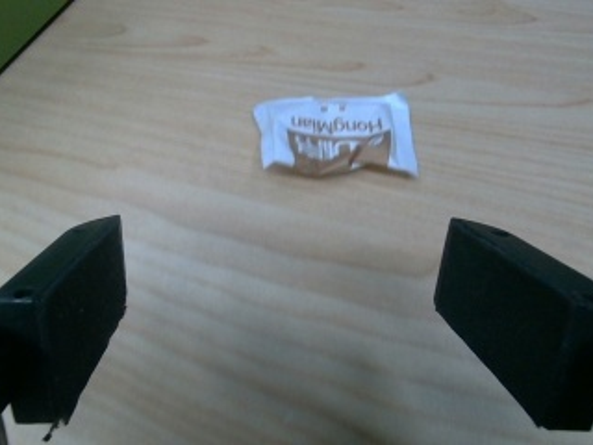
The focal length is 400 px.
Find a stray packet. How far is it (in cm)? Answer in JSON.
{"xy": [334, 134], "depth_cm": 16.4}
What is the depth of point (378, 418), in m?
0.11
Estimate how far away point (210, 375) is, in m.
0.12
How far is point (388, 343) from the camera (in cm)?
12.3
